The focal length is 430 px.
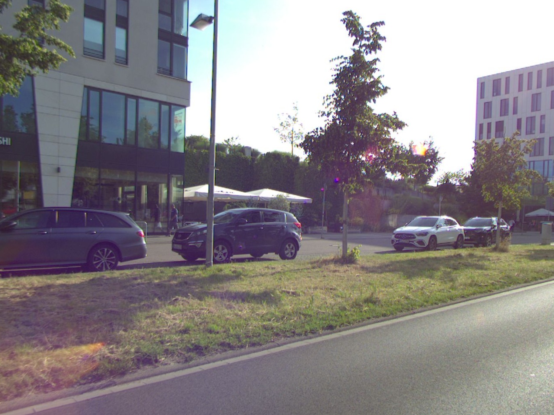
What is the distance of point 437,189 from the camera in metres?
56.8

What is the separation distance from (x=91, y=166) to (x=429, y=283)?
17.1 m

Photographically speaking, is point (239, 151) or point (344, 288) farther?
point (239, 151)

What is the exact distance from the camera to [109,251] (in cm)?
984

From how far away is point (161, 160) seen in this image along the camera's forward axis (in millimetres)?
23070

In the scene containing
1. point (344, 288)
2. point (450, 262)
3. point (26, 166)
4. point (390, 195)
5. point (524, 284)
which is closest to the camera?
point (344, 288)

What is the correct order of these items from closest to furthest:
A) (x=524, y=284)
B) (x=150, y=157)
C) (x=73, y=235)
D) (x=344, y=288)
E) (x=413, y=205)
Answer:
(x=344, y=288) → (x=73, y=235) → (x=524, y=284) → (x=150, y=157) → (x=413, y=205)

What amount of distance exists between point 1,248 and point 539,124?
7744 cm

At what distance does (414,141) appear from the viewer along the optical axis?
193 ft

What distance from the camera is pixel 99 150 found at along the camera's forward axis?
21.0 m

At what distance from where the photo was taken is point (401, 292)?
8.30 meters

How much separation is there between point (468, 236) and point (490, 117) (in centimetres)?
5992

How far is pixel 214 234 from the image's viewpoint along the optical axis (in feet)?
39.2

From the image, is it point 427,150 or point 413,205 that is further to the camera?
point 427,150

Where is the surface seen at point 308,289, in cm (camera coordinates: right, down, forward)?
(59, 150, 824)

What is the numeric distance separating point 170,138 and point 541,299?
19.2 meters

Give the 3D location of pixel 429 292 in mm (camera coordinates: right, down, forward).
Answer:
(2979, 1598, 8463)

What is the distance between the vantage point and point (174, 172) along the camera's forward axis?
23.6m

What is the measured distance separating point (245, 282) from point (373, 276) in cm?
323

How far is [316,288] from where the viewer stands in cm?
841

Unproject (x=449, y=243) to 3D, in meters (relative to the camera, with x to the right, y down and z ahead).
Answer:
(7.98, 1.62, 20.15)

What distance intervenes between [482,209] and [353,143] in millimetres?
41177

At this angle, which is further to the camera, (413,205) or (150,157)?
(413,205)
